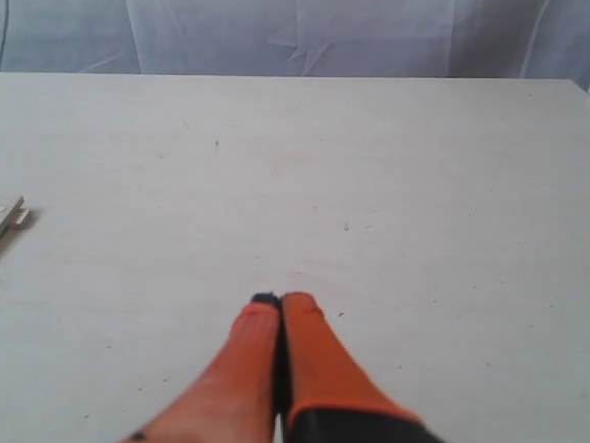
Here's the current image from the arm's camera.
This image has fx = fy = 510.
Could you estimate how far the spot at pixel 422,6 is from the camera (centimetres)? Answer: 70.8
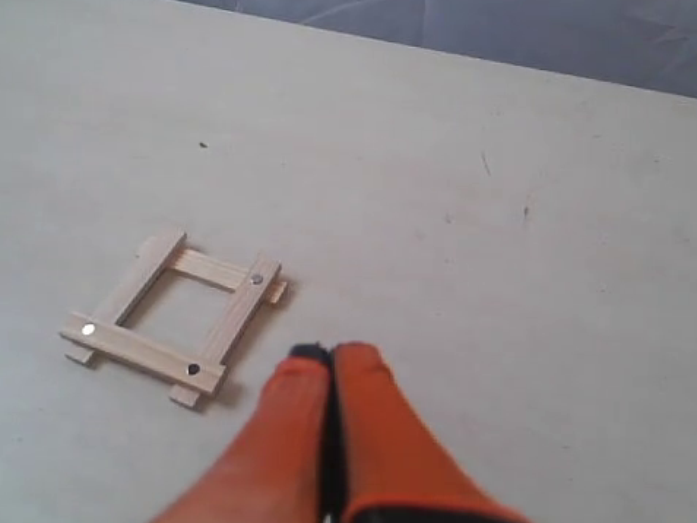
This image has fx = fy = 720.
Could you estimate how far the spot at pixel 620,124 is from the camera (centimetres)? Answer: 59.4
